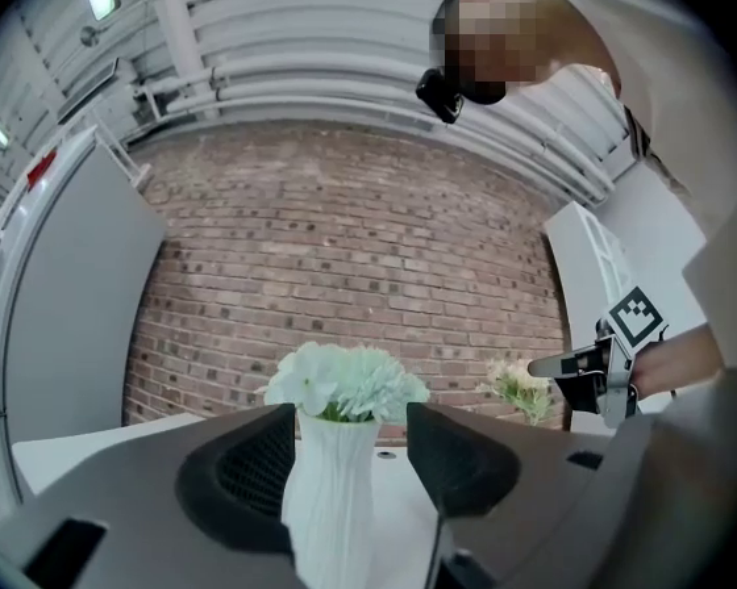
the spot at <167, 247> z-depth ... 67.2 cm.
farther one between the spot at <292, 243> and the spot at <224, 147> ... The spot at <224, 147>.
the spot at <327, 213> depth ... 85.4 cm.
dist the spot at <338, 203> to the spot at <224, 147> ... 92.9 cm.
